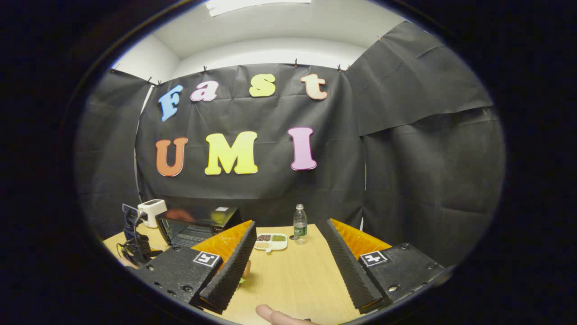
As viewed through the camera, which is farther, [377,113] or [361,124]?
[361,124]

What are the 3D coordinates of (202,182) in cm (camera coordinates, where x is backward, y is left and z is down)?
(-83.2, 57.1, 12.8)

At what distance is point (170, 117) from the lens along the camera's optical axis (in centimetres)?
74.3

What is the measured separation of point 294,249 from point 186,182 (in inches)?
31.93

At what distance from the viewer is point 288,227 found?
31.12 inches

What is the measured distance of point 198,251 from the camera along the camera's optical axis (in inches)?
2.56

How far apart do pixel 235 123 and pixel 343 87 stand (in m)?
0.900

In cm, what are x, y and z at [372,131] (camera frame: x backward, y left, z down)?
(-81.6, -54.1, -25.1)

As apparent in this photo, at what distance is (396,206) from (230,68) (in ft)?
5.314

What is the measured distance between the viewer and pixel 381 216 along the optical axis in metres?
0.729

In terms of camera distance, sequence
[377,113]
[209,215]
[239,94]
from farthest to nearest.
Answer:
1. [239,94]
2. [377,113]
3. [209,215]

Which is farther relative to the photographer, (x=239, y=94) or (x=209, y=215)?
(x=239, y=94)

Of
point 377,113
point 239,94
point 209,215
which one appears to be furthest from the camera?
point 239,94

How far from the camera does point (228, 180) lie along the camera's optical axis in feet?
2.865

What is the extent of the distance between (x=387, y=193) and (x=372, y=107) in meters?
0.624

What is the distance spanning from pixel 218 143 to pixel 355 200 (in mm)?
1051

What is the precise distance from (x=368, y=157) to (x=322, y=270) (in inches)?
32.48

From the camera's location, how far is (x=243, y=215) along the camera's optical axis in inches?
34.16

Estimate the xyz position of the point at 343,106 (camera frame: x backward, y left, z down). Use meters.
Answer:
(-0.961, -0.411, -0.501)

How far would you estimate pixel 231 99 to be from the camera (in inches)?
35.21

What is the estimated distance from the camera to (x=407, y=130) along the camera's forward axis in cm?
52.0

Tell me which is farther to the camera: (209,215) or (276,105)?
(276,105)

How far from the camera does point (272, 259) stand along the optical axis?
18.28 inches
